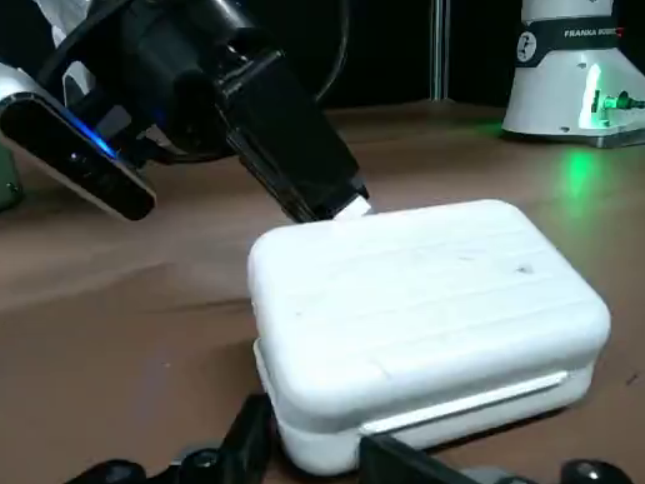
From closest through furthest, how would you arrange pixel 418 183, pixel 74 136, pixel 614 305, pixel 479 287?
pixel 479 287
pixel 74 136
pixel 614 305
pixel 418 183

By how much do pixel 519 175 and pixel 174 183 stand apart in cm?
36.5

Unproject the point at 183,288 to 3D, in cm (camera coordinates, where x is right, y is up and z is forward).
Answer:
(-7.9, -2.7, 28.0)

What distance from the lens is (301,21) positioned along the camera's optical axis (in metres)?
1.141

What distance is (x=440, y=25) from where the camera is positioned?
49.40 inches

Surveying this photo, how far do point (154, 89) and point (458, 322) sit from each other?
14.3 cm

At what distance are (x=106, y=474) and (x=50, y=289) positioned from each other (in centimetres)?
22.2

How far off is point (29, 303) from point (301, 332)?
0.209 metres

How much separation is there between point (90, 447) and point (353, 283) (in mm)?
104

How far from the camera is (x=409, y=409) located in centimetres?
13.2

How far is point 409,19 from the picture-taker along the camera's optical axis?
49.17 inches

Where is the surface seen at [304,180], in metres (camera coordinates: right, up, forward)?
(-0.007, 0.025, 0.198)

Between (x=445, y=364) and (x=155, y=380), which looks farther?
(x=155, y=380)

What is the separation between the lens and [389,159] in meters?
0.595

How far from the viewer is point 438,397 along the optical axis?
13.2 cm

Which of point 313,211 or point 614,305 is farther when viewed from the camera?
point 614,305

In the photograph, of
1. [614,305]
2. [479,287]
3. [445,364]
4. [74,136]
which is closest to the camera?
[445,364]

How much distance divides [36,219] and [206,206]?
149 mm

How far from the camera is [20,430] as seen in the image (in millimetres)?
174

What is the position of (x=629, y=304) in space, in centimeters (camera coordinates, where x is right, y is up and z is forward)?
(14.9, -3.0, 22.5)

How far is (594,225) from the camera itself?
0.329 metres

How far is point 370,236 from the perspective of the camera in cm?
17.1

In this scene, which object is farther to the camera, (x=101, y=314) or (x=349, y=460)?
(x=101, y=314)
